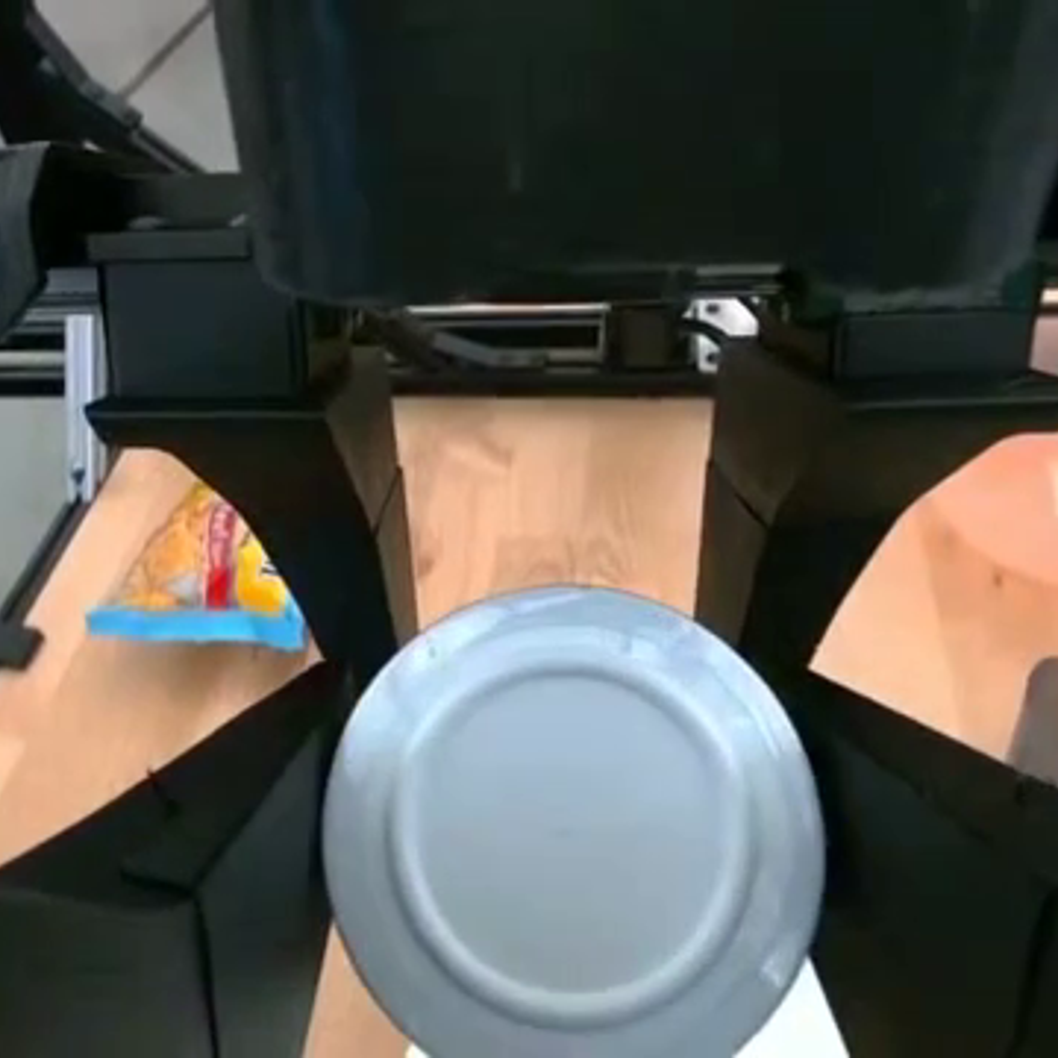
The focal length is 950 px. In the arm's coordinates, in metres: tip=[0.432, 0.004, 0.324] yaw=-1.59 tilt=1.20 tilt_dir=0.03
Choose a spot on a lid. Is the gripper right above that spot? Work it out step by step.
Lid: pixel (571, 818)
Going straight down, the gripper lands at: (545, 696)
Error right in the picture ≈ 0.001 m
Error up in the picture ≈ -0.024 m
Picture right, in the arm's axes = (cos(yaw), sin(yaw)) = (cos(-1.59), sin(-1.59)) = (-0.019, -1.000)
Picture up, in the arm's axes = (-sin(yaw), cos(yaw)) = (1.000, -0.019)
Move = error right × picture right + error up × picture up = 0.001 × (-0.019, -1.000) + (-0.024) × (1.000, -0.019) = (-0.024, -0.001) m
Target = tip + move = (0.432, 0.004) + (-0.024, -0.001) = (0.408, 0.003) m
Length of the move = √((-0.024)² + (-0.001)²) = 0.024 m
Lined up (within 0.02 m)? 0.024 ≥ 0.02, so no
